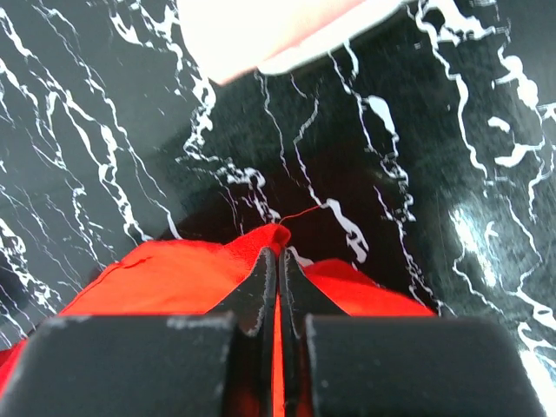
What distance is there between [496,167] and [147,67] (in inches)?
9.75

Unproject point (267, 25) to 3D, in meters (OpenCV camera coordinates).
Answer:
(-0.007, -0.086, 0.155)

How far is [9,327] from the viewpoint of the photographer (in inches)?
18.88

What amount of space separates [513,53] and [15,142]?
41.8cm

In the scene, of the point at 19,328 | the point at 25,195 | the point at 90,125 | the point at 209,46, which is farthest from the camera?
the point at 19,328

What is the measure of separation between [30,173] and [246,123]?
0.253 m

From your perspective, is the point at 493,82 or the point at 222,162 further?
the point at 222,162

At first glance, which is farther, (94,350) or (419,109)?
(419,109)

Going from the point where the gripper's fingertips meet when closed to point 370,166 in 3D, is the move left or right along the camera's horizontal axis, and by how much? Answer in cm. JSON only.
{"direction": "right", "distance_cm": 6.0}

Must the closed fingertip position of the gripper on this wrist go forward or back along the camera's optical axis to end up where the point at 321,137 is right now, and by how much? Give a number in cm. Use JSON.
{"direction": "forward", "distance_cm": 7.8}

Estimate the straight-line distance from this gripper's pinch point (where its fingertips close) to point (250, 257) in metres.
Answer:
0.072

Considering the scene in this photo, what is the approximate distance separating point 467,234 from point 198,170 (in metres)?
0.199

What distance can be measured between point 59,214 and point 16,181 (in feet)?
0.202

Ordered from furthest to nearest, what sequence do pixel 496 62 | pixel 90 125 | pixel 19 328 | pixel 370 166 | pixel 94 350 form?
pixel 19 328, pixel 90 125, pixel 370 166, pixel 496 62, pixel 94 350

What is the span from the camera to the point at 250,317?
0.252 feet

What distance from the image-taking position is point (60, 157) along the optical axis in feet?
1.049

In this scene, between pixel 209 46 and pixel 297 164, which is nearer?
pixel 209 46

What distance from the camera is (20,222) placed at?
38.0cm

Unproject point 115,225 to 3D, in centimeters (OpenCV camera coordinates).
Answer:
(-16.1, 1.3, 32.8)

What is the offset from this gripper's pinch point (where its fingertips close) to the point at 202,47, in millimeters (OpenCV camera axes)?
(-35, -96, 9)

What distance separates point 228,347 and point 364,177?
206 mm

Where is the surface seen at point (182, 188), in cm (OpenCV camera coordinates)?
(-8.2, -1.9, 28.3)

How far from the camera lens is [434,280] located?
0.773 feet

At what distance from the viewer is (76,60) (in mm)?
273

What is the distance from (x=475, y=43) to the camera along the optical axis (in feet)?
0.589

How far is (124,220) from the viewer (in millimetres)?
320

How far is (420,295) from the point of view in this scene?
24.3 cm
